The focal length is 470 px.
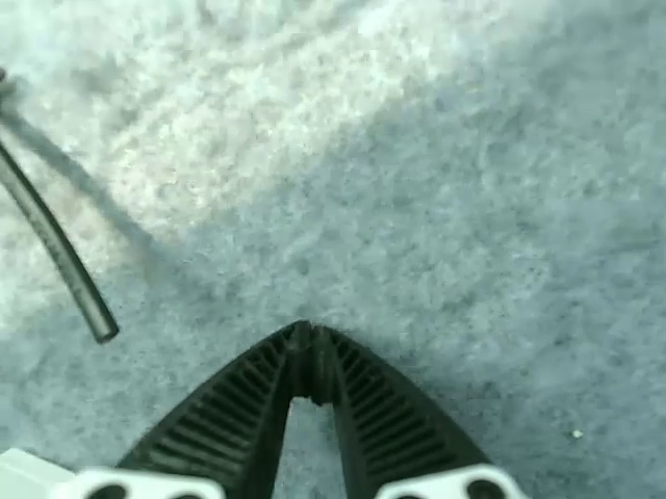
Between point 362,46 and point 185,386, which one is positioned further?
point 185,386

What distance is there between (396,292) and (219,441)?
0.183ft

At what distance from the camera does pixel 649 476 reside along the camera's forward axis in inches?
5.19

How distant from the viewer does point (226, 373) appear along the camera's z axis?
3.96 inches

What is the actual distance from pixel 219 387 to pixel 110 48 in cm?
8.0

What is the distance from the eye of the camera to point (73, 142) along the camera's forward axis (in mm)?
114

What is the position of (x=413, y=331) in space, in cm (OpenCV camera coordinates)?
(1.8, 2.1, 12.3)

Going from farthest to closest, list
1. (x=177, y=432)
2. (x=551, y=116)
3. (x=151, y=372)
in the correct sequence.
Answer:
(x=151, y=372), (x=551, y=116), (x=177, y=432)

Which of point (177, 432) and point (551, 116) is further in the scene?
point (551, 116)

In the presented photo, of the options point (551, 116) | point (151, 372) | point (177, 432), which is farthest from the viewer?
point (151, 372)

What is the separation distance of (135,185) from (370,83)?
0.062 m

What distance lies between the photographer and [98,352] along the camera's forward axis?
0.426 feet

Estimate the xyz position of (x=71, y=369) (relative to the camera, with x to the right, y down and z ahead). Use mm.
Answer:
(-77, 34, 132)

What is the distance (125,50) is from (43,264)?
59mm

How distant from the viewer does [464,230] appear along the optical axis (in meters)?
0.115

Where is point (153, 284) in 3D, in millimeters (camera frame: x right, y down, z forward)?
(-50, 9, 123)

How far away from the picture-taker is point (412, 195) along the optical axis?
0.372 ft

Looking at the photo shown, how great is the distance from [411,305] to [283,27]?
0.239 ft

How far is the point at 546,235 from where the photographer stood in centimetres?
11.4

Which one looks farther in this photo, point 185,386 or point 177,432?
point 185,386

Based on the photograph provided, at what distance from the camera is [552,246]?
0.115 m

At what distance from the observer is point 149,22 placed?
10.5 centimetres

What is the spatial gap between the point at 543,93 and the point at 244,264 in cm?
8.2
